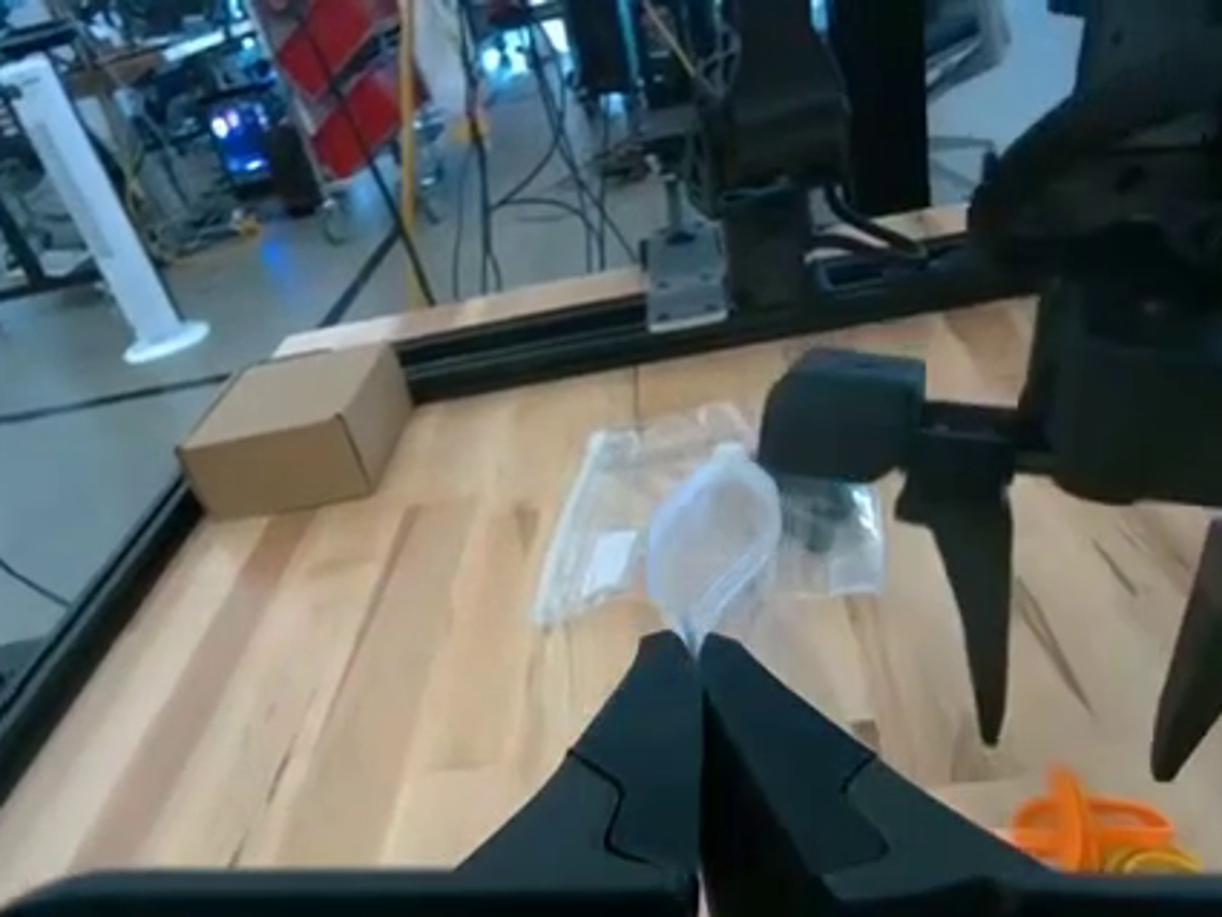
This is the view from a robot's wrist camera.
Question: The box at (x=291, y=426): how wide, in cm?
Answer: 13.8 cm

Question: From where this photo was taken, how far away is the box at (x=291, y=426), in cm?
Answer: 51.6 cm

